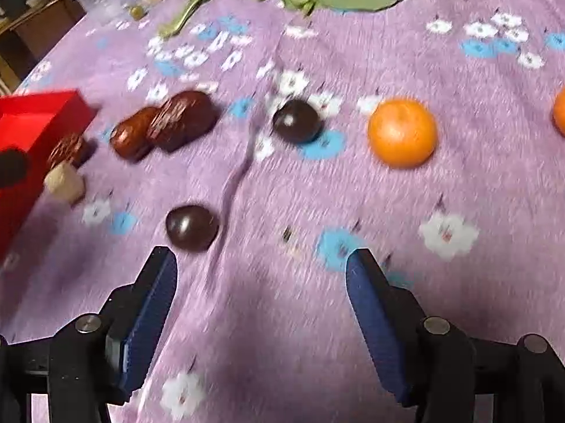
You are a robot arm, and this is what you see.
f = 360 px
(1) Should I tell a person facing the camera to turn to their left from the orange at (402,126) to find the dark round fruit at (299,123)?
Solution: No.
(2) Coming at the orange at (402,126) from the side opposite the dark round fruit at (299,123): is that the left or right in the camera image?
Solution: Right.
